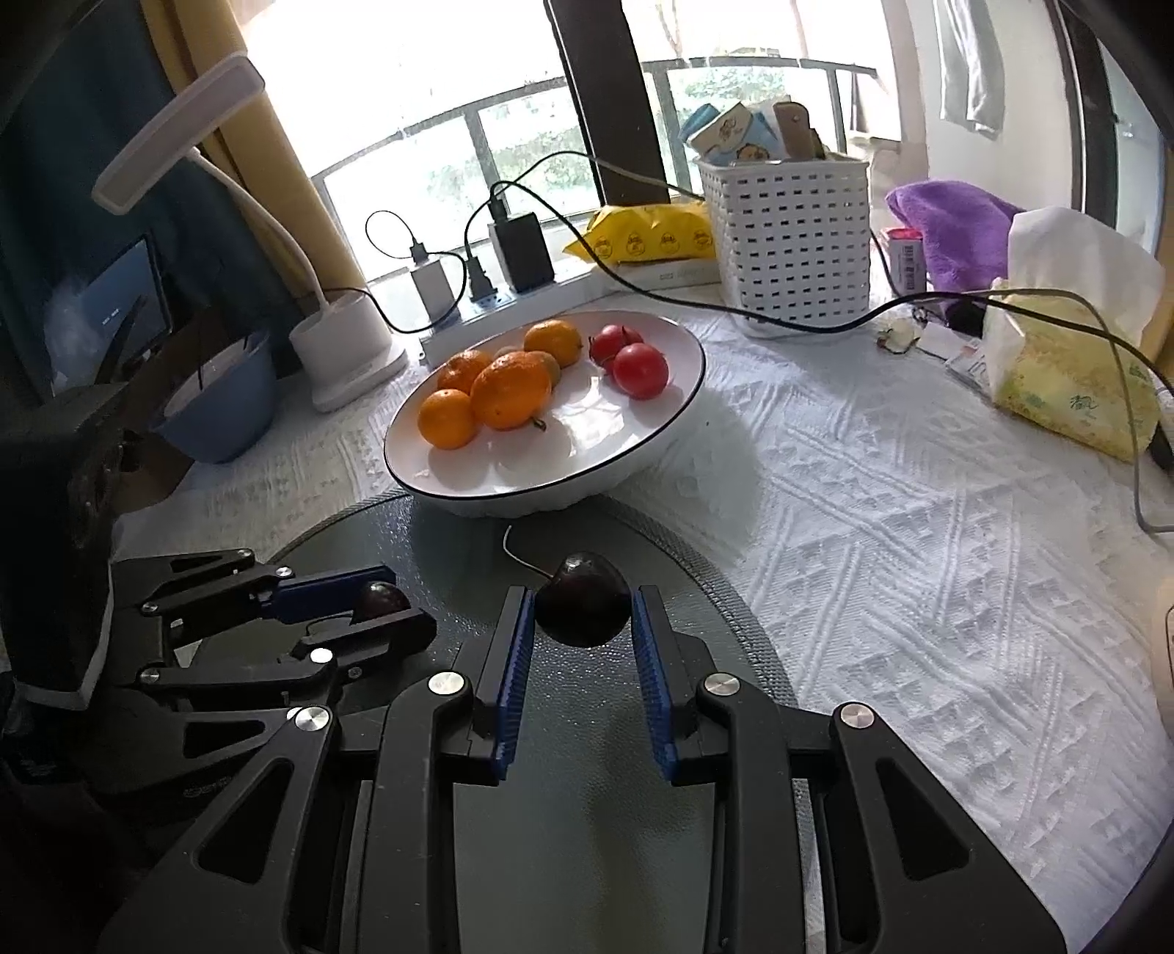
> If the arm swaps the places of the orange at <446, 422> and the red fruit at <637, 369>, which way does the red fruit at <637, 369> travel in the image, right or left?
left
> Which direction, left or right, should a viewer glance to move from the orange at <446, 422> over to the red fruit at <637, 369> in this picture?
right
